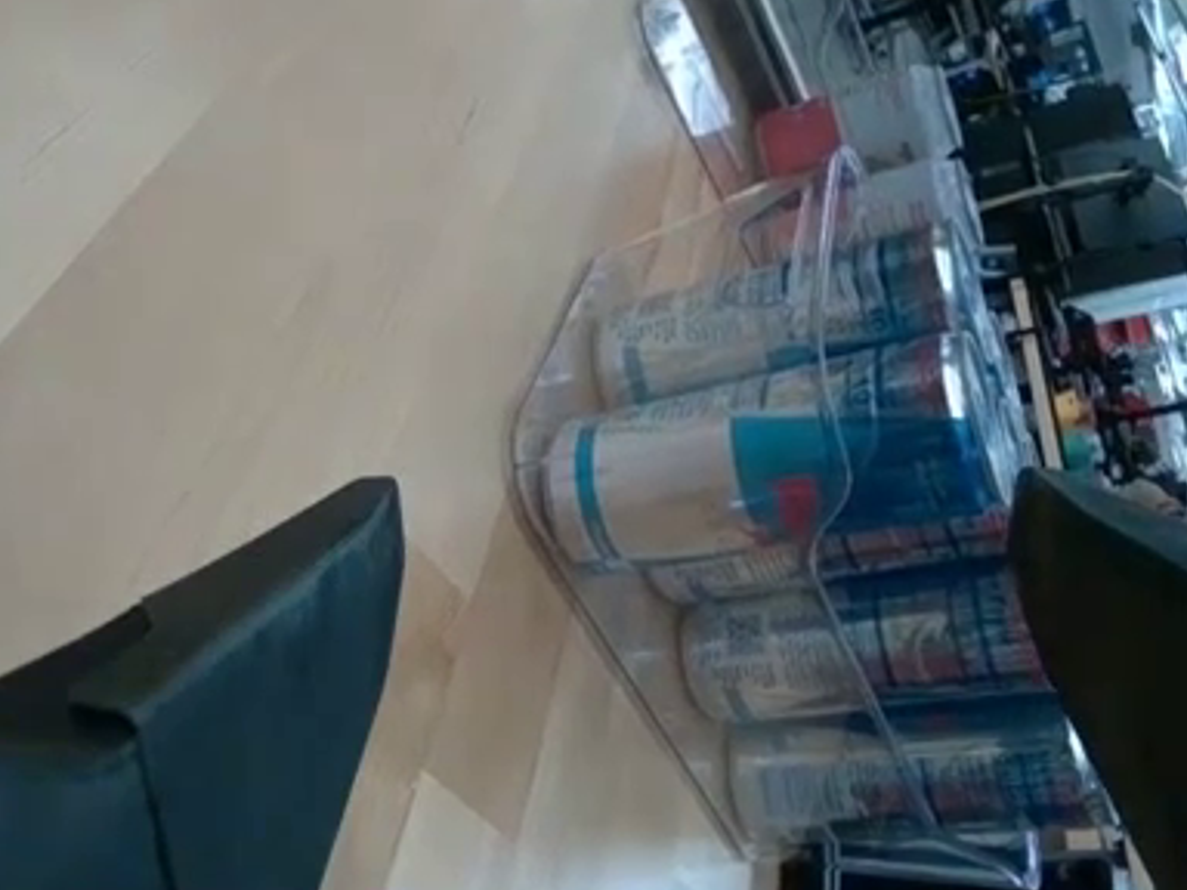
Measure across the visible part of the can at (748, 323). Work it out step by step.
Physical span ≈ 12.8 cm
Opposite edges: (599, 361), (956, 272)
Span in the image = √((956 − 599)² + (361 − 272)²) = 368 px
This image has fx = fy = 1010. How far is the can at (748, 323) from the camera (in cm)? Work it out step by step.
Depth = focal length × physical span ÷ span in the image = 1010 × 12.8 ÷ 368 = 35.1 cm
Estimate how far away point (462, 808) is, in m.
0.259
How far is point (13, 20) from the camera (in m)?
0.196
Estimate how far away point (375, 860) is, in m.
0.227
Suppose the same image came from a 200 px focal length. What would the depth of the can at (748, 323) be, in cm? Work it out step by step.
Depth = focal length × physical span ÷ span in the image = 200 × 12.8 ÷ 368 = 7.0 cm
